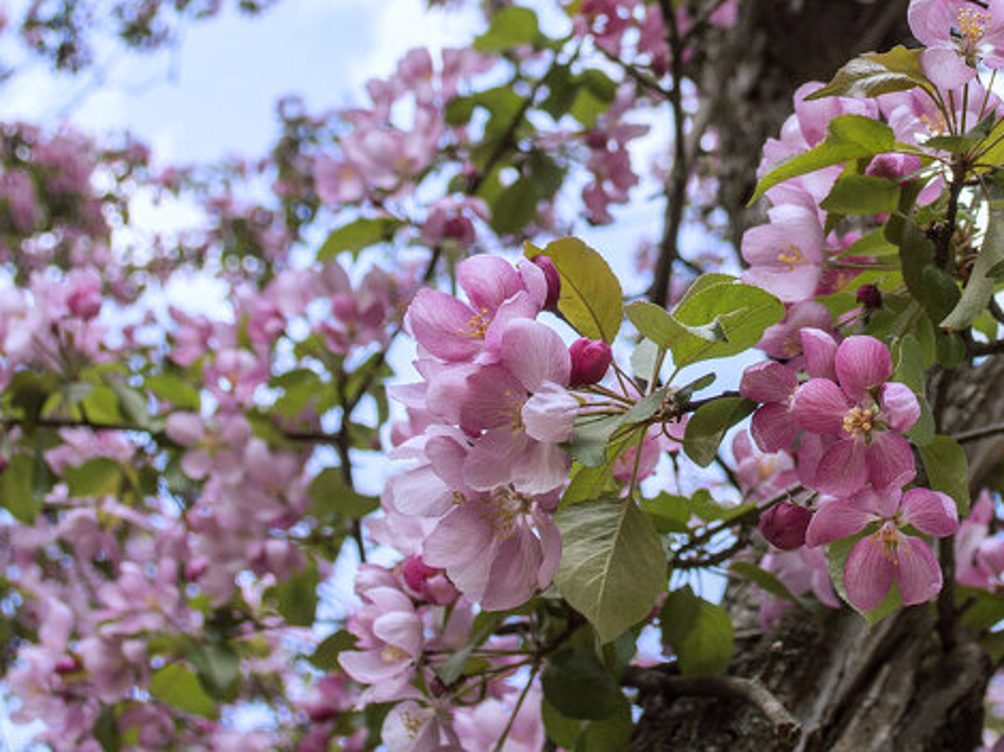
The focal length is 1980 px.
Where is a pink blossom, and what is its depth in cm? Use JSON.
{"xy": [518, 411], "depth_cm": 50.9}
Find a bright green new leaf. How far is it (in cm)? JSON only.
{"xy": [609, 562], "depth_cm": 50.5}
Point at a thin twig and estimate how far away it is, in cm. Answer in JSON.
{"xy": [720, 693], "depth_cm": 67.7}
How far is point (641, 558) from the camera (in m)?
0.508
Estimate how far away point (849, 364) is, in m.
0.513
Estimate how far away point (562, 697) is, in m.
0.625
